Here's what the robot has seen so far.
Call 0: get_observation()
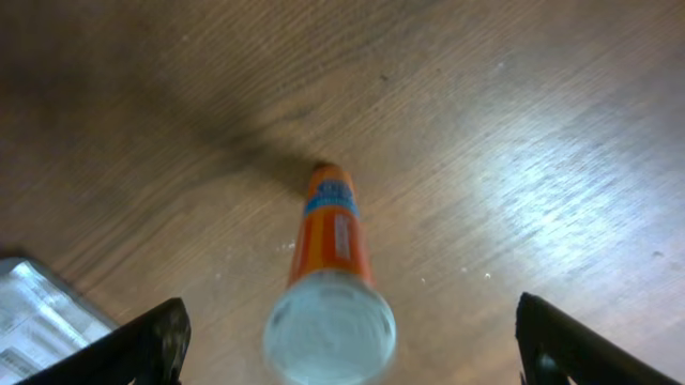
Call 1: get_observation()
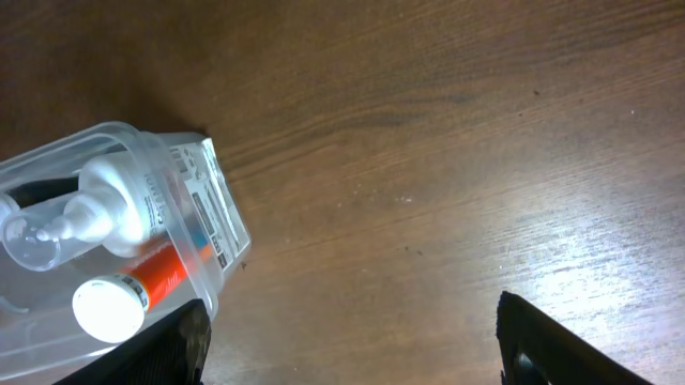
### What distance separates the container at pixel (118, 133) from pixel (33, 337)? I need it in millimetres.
330

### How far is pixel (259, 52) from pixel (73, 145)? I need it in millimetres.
140

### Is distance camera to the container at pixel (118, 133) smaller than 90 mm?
no

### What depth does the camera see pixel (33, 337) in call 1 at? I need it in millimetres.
365

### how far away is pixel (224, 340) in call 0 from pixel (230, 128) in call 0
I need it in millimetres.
153

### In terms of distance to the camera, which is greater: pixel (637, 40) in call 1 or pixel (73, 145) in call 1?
pixel (637, 40) in call 1

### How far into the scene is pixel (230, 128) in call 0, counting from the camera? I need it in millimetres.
204

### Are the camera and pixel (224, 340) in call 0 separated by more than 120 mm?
yes

